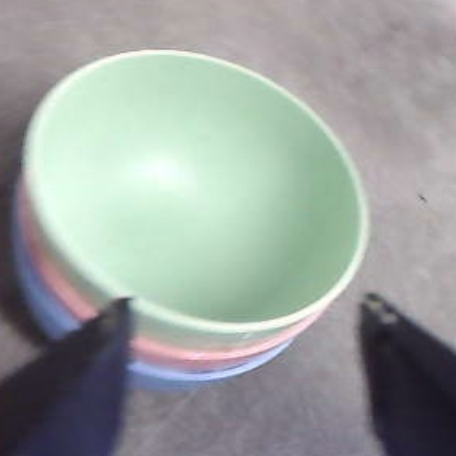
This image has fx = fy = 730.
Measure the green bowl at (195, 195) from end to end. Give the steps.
Actual size ≈ 14.7 cm
Endpoints: (28, 195), (363, 195)
Apparent size = 363 - 28 = 335 px
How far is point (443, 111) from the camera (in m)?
0.60
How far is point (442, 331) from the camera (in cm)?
46.2
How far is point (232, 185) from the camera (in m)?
0.39
